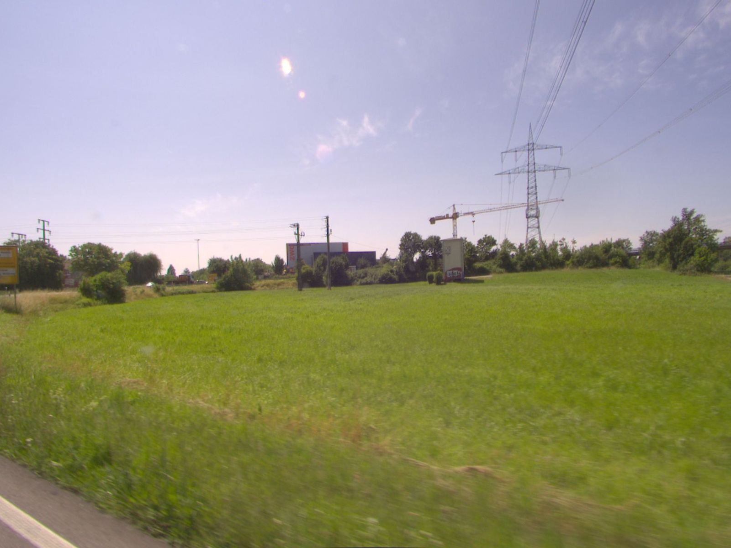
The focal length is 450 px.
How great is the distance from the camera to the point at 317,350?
1504 cm

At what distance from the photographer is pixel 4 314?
3035 cm

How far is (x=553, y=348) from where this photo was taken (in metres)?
13.5

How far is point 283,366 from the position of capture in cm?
1268

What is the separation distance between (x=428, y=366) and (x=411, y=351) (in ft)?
6.72

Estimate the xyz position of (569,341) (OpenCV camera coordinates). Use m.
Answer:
(7.04, 2.22, 15.30)

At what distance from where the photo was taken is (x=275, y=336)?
729 inches

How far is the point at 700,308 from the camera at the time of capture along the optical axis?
2520cm

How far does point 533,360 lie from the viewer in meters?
10.9

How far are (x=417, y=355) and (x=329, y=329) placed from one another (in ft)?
31.0

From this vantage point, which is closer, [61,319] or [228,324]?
[228,324]

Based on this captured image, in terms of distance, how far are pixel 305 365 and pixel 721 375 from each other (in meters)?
9.82

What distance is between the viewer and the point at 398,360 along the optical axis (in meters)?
12.4

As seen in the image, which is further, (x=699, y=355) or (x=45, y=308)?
(x=45, y=308)

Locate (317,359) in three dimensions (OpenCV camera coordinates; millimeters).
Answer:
(-1423, 2451, 13314)

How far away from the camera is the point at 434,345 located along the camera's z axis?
1547cm

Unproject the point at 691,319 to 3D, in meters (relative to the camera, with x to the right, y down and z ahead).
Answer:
(15.09, 2.01, 20.43)

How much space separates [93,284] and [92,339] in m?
47.0

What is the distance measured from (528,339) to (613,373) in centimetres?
673

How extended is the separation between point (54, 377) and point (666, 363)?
12703 mm

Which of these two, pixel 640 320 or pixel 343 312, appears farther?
pixel 343 312

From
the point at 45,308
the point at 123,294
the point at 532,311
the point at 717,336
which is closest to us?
the point at 717,336

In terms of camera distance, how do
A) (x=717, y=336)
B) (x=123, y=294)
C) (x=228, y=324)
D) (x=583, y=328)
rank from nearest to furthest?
(x=717, y=336) → (x=583, y=328) → (x=228, y=324) → (x=123, y=294)
